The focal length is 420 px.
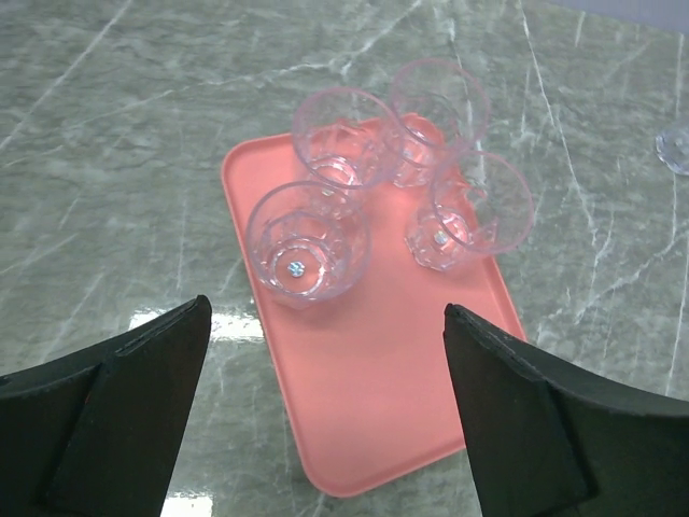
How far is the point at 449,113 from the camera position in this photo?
0.445 metres

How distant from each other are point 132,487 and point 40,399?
42 mm

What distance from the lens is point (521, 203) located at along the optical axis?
0.370 m

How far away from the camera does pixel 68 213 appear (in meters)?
0.343

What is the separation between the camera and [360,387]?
349 millimetres

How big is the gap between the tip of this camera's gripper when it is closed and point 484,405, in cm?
6.3

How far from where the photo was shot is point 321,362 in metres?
0.349

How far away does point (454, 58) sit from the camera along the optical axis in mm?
468

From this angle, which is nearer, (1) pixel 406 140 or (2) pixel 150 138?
(2) pixel 150 138

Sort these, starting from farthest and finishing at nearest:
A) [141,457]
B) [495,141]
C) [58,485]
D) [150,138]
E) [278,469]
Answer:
[495,141] → [150,138] → [278,469] → [141,457] → [58,485]

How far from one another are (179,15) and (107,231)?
0.756 feet

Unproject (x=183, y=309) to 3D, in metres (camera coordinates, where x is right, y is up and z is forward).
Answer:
(-0.050, -0.015, 0.133)

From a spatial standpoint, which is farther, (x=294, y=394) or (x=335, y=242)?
(x=335, y=242)

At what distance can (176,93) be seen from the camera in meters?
0.390

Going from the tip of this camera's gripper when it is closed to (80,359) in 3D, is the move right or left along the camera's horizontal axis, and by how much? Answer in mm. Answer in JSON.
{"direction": "left", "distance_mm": 52}

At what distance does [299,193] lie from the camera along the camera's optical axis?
1.244 feet

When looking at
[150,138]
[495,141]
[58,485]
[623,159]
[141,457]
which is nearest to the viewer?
[58,485]

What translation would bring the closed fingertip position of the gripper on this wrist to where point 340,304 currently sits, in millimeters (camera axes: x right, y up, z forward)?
(4, -20, 216)

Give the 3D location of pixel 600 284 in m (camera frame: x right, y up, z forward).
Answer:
(0.262, -0.024, 0.425)

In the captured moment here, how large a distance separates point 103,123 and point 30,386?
14.31 inches

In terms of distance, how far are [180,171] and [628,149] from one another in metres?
0.489

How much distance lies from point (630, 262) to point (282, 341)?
371 millimetres

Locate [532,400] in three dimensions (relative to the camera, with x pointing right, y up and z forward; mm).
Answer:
(36, -26, 79)

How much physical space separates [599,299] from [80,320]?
471mm

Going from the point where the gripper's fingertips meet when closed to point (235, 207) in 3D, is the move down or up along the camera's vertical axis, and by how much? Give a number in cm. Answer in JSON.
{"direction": "up", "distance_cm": 6.5}

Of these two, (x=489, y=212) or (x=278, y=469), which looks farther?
(x=489, y=212)

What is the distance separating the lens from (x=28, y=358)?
1.018ft
